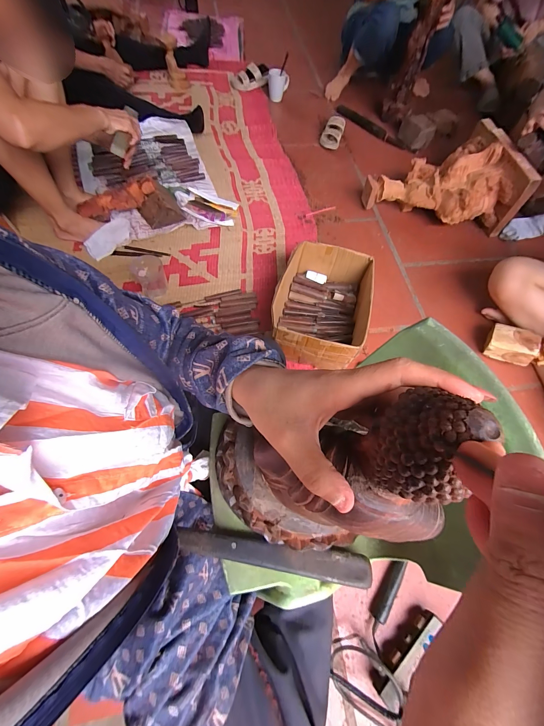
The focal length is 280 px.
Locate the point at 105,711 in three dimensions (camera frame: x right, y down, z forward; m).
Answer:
(-0.287, 0.601, 0.481)

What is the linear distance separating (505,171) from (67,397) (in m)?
1.395

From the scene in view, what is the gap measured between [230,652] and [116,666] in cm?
13.8

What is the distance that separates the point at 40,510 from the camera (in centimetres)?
17.6

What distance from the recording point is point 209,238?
3.190 feet

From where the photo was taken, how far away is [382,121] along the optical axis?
4.532 feet

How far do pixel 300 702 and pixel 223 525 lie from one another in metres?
0.229

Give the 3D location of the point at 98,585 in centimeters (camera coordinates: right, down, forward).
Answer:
(-12.7, 16.2, 20.3)

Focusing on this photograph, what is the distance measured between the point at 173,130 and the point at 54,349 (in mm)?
1340

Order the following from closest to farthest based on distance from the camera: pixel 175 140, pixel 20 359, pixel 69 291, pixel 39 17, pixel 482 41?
pixel 20 359, pixel 69 291, pixel 39 17, pixel 175 140, pixel 482 41

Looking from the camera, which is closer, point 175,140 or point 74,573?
point 74,573

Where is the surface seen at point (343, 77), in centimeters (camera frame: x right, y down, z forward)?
(35.0, -138.8, 135.9)

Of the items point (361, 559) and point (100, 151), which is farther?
point (100, 151)

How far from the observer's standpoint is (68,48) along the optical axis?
2.046 ft

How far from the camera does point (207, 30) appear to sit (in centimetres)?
154.2

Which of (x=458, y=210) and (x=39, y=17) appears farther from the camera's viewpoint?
(x=458, y=210)

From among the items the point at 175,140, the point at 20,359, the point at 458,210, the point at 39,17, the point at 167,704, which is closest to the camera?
the point at 20,359

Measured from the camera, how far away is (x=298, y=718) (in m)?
0.349

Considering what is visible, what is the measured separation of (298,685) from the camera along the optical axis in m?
0.371

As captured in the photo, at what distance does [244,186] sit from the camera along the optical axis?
1.082 m

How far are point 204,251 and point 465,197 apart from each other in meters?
0.896

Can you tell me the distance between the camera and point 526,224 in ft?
3.514

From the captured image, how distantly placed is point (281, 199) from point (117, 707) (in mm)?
1406
